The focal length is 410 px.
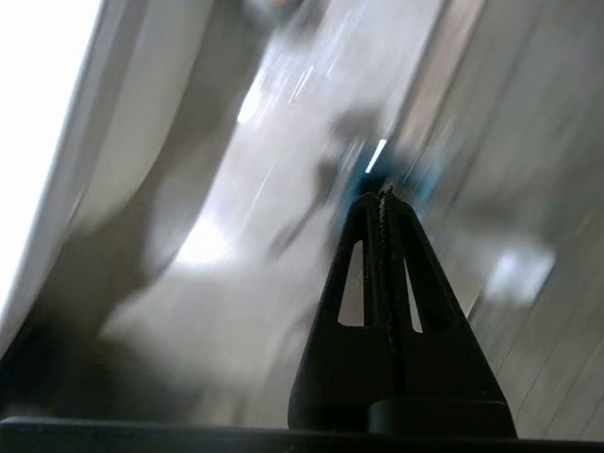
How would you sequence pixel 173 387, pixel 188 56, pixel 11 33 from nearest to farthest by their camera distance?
pixel 11 33 < pixel 188 56 < pixel 173 387

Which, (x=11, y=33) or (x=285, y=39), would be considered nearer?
(x=11, y=33)

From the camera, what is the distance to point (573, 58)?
0.584 metres

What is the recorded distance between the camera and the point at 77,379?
0.719 m

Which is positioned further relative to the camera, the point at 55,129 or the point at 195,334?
the point at 195,334

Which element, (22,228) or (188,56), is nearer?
(22,228)

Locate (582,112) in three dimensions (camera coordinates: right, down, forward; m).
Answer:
(0.452, -0.184, 0.607)

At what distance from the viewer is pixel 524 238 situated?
2.169 feet

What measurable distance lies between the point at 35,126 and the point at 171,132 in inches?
16.76

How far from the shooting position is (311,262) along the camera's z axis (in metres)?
0.683

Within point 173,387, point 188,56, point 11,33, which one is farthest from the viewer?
point 173,387

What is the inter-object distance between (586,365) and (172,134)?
0.852 meters

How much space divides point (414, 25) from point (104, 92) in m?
0.506

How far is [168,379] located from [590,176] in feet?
2.645

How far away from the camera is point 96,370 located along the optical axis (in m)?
0.716

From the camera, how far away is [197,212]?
0.658m

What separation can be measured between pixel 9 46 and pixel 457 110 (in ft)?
1.769

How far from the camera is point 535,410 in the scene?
0.745 meters

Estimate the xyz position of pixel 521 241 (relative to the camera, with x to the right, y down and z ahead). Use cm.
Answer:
(37.8, 2.6, 66.2)

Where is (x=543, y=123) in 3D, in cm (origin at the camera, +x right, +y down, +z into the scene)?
(38.5, -16.6, 61.0)

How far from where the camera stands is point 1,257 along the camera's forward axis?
9.30 inches

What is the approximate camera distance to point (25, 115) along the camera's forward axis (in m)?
0.213

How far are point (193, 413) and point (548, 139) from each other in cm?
77.0
